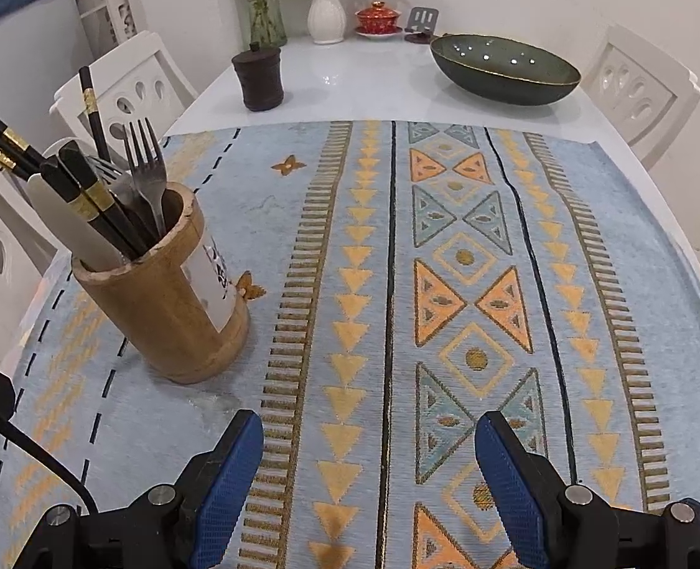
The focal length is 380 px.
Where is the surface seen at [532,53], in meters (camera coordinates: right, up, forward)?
(0.339, 0.449, 0.571)

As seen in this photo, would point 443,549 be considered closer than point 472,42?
Yes

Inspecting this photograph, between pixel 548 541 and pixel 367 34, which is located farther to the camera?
pixel 367 34

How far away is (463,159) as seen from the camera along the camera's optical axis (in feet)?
1.420

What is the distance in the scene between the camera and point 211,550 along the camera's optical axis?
6.4cm

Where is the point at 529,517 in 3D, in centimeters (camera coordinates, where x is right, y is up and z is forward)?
(3.9, -5.0, 6.5)

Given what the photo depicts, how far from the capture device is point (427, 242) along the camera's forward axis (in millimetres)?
341

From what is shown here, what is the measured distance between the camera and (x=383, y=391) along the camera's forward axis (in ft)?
0.837

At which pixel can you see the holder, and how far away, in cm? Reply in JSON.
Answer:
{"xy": [168, 294], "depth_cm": 20.2}

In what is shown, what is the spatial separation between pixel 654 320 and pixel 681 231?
8.19 inches

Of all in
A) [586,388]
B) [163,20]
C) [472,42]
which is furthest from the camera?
[163,20]

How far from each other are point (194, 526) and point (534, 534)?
7.1 cm

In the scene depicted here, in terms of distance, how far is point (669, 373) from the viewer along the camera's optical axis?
0.760ft

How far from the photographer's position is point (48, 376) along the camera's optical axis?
27.4cm

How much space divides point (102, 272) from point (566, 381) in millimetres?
321

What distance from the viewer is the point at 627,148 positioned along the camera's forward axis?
47.9cm

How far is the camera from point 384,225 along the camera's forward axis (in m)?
0.357

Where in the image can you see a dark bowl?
(504,69)

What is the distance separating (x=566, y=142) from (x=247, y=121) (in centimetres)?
48.4
